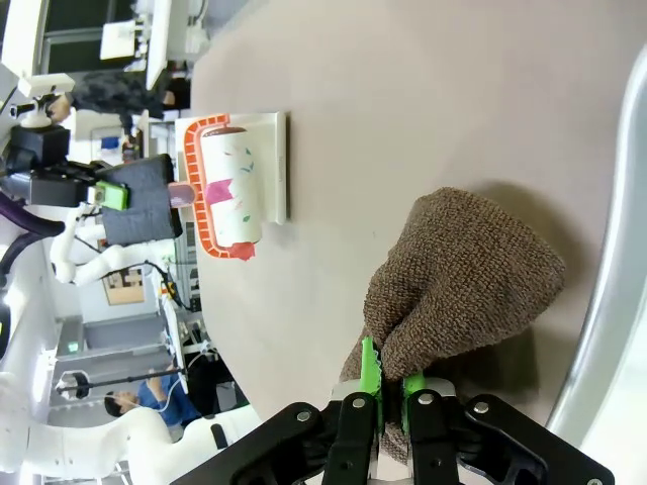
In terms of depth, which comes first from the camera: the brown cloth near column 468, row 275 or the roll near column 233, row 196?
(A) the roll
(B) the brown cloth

(B)

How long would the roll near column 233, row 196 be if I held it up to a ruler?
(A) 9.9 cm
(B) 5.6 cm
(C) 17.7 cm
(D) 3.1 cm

(A)

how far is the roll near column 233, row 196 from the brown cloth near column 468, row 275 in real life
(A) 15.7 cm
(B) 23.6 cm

(B)

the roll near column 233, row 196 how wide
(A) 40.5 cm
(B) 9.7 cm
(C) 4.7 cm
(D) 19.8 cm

(C)

